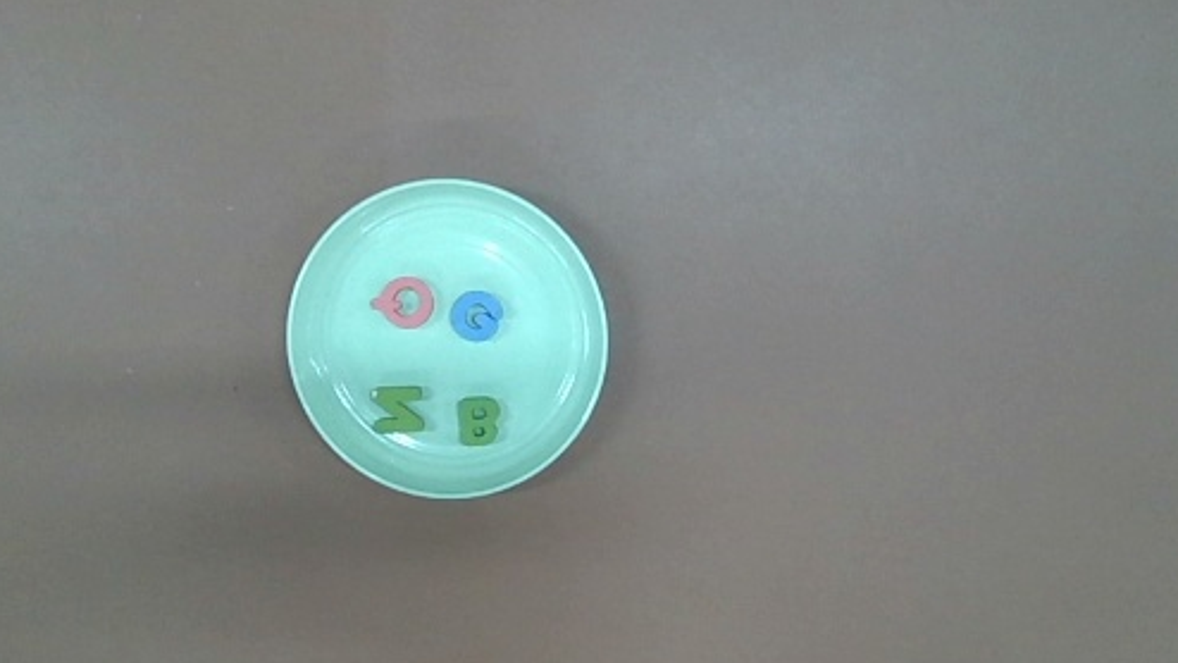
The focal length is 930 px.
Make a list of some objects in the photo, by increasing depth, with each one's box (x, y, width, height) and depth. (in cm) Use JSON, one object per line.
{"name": "mint green plate", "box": [286, 179, 322, 319], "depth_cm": 59.0}
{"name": "green letter", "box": [458, 396, 43, 50], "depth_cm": 59.4}
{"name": "green letter", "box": [372, 386, 52, 48], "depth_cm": 59.4}

